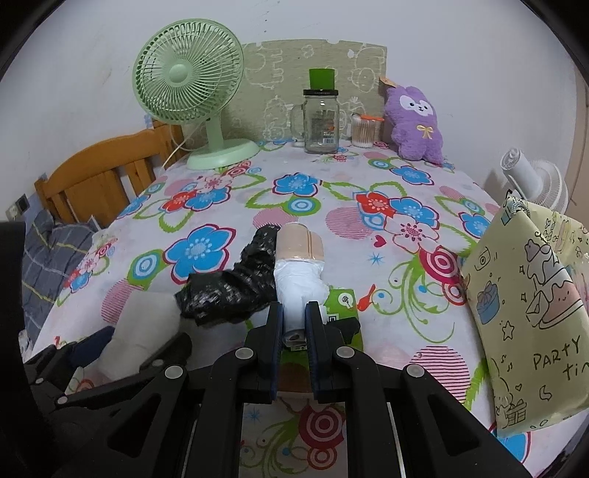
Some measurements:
> Who's farther from the camera here, pixel (411,178) or the black plastic bag roll at pixel (236,287)?
[a] the black plastic bag roll at pixel (236,287)
[b] pixel (411,178)
[b] pixel (411,178)
> Work out how far the foam sheet at pixel (142,331) is from the camera's viewpoint.
[a] 116 millimeters
[b] 901 millimeters
[c] 230 millimeters
[d] 455 millimeters
[a] 116 millimeters
> Please tell me the depth of the green desk fan at pixel (191,92) as seen from the camera.
[a] 578 millimeters
[b] 287 millimeters
[b] 287 millimeters
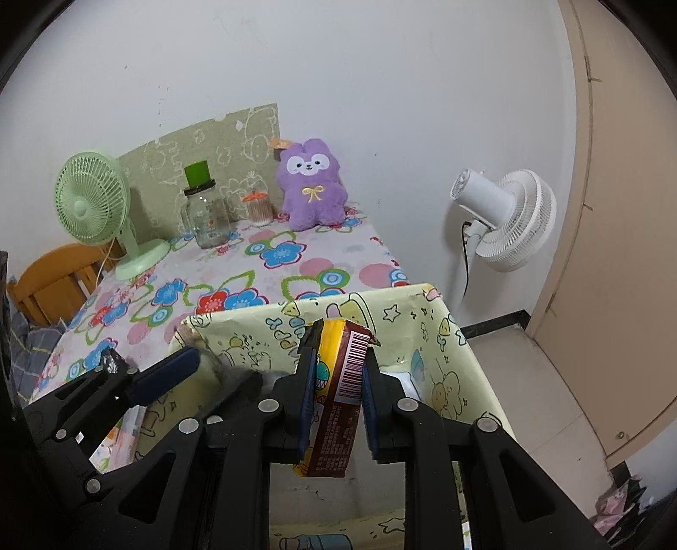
> Who's farther from the camera here, the box at pixel (402,320) or the white fan at pixel (507,219)?
[a] the box
[b] the white fan
[b] the white fan
> Work out how far the yellow packet at pixel (342,380) is from the camera's viewpoint.
[a] 99 millimeters
[b] 473 millimeters
[c] 217 millimeters
[d] 1033 millimeters
[a] 99 millimeters
> Please tell me the depth of the purple plush toy at pixel (310,185) as seen from the camera.
[a] 246 millimeters
[b] 495 millimeters
[b] 495 millimeters
